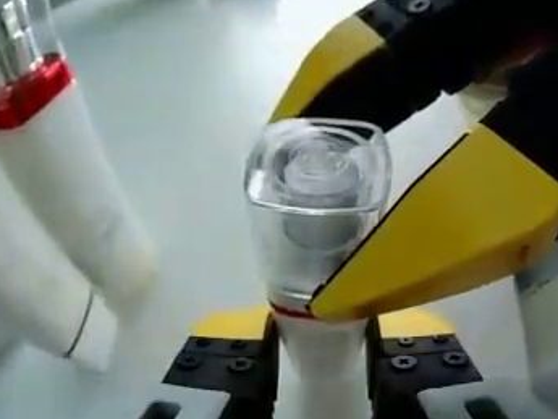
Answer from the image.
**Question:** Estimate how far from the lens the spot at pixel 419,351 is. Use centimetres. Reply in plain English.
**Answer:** The estimated depth of the spot at pixel 419,351 from the camera is 8.1 centimetres.

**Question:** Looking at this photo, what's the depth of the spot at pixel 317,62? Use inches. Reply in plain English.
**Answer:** Looking through the camera, the spot at pixel 317,62 is about 3.2 inches away.

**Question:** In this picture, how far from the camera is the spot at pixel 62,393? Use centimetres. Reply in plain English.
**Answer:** The depth of the spot at pixel 62,393 is 13.8 centimetres.

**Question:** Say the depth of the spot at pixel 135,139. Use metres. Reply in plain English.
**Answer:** The estimated depth of the spot at pixel 135,139 from the camera is 0.281 metres.

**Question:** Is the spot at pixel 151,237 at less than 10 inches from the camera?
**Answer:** yes

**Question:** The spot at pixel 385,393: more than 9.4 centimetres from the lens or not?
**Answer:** no

